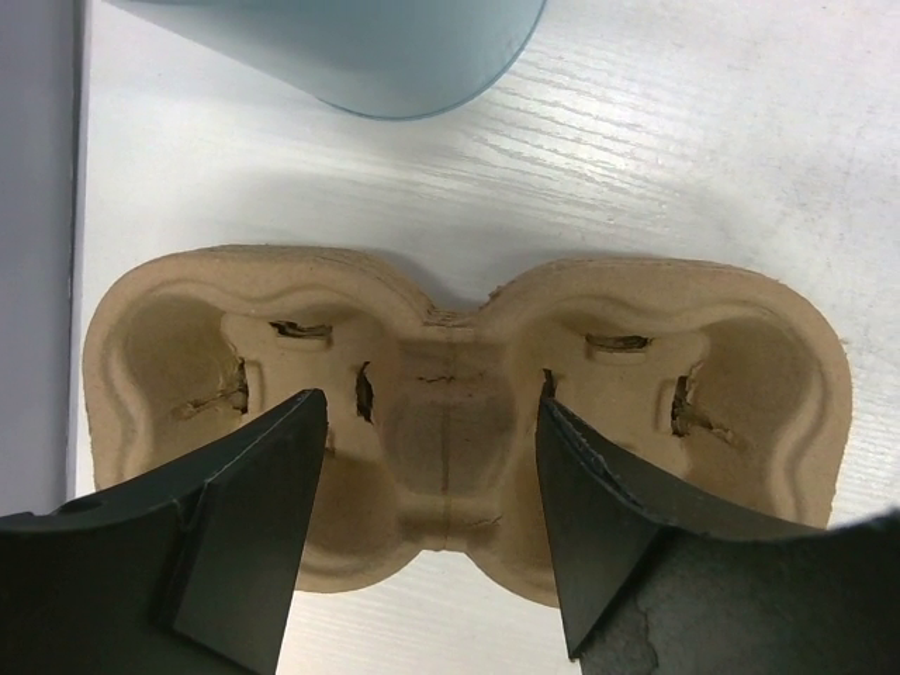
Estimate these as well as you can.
The separation between the fingertips and the light blue cup measures 9.2 centimetres.
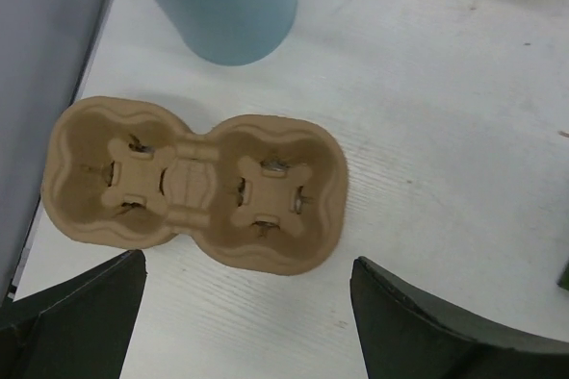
The separation between the fingertips and the light blue cup measures 18.5 centimetres.
